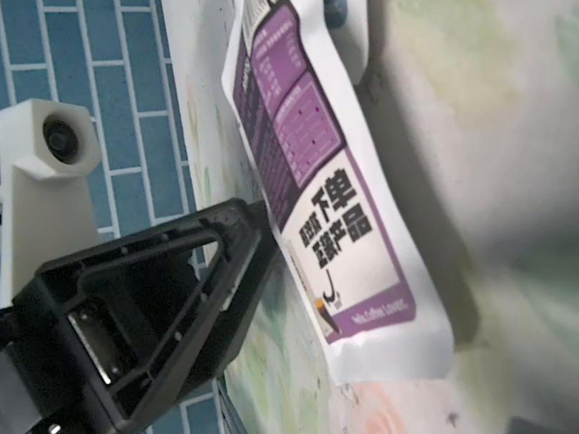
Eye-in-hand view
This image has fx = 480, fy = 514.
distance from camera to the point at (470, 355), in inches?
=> 4 in.
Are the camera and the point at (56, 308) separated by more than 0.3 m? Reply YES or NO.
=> NO.
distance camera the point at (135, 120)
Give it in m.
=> 0.63 m.
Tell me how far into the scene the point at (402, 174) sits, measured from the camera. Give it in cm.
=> 11 cm.
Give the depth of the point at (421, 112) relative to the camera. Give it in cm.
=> 10 cm.
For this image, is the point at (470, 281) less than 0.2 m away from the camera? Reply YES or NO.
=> YES.
